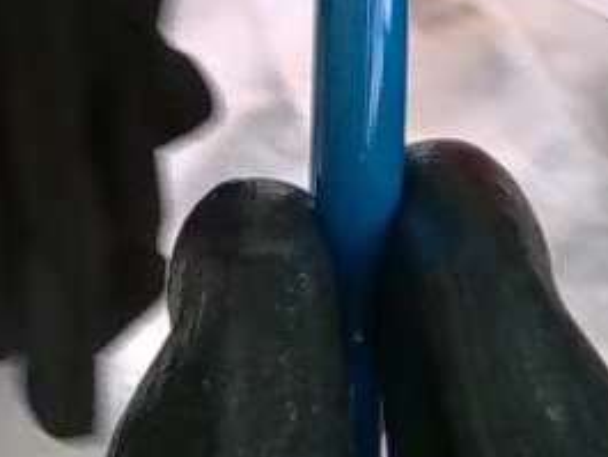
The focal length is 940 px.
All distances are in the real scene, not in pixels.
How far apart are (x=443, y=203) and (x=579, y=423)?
28 mm

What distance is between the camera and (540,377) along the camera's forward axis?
2.55 inches

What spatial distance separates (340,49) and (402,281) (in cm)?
2.4

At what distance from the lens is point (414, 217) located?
0.087 metres

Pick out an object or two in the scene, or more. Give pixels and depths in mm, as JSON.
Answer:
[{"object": "blue bar", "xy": [361, 3], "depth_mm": 89}]

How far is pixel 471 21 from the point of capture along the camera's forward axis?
1169 millimetres

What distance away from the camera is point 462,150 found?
0.311ft

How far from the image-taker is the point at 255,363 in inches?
2.59

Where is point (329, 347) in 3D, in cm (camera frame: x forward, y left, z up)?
(7.2, -0.2, -0.9)

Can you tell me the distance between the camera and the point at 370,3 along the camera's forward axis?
8.9 cm

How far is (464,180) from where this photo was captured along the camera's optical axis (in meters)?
0.089

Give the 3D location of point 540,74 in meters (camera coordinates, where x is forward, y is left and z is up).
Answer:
(1.151, -0.294, 0.191)

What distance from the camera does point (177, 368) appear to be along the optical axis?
0.068 m

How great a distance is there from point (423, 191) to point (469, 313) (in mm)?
21
